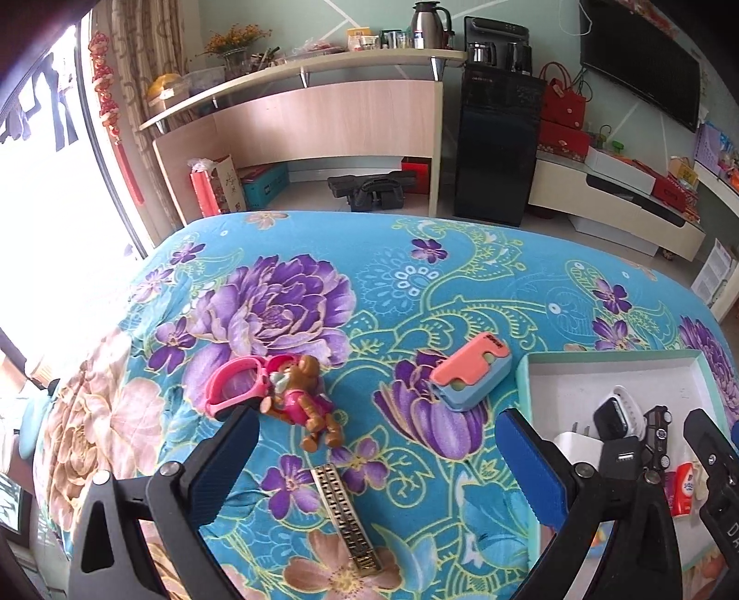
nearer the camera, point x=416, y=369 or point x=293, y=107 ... point x=416, y=369
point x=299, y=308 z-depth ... 283 mm
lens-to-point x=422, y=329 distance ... 256 mm
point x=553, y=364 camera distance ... 206 mm
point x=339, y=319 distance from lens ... 270 mm
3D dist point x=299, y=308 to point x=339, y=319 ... 46 mm
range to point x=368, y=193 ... 1068 mm
